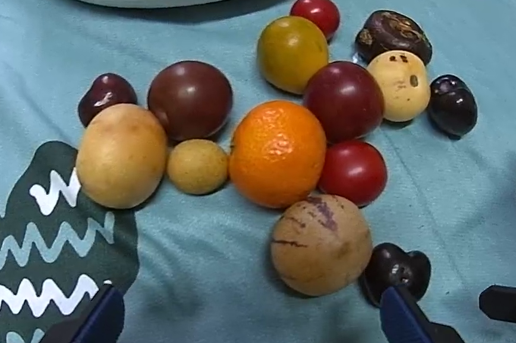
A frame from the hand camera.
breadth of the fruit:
3.9 centimeters.
